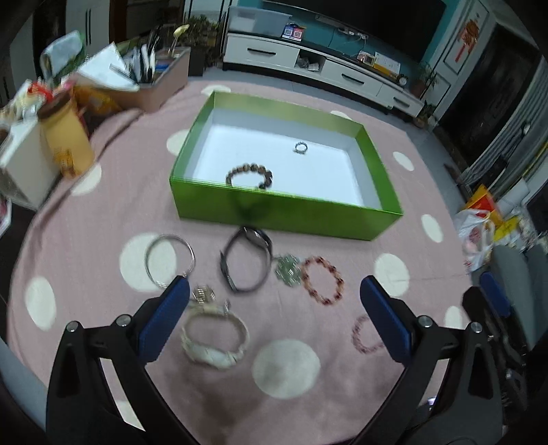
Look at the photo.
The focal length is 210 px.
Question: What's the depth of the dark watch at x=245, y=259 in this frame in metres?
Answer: 0.237

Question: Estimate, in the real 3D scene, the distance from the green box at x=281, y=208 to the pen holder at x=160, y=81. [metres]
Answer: 0.358

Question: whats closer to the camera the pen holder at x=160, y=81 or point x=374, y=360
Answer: point x=374, y=360

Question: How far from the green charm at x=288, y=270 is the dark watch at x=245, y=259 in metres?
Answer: 0.051

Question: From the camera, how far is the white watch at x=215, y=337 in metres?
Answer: 0.183

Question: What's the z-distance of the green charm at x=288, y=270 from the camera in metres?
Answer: 0.235

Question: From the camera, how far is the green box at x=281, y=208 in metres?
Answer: 0.222

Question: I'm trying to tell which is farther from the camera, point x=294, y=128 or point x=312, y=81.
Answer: point x=312, y=81

